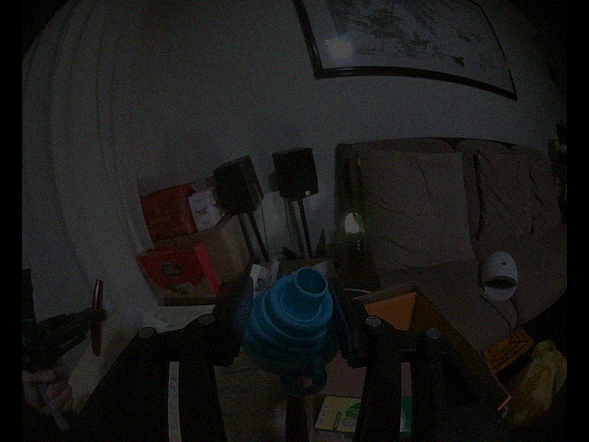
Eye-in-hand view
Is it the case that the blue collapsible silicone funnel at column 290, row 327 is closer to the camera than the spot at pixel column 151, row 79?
Yes
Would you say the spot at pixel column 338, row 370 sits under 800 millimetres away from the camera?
Yes
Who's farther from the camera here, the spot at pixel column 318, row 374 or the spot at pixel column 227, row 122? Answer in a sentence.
The spot at pixel column 227, row 122 is the farther one.
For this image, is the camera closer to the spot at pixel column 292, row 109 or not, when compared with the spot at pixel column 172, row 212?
No
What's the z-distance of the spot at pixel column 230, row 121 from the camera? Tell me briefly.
Roughly 1028 millimetres.
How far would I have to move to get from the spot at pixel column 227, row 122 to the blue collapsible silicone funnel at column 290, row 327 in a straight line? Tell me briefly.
Approximately 1182 millimetres.
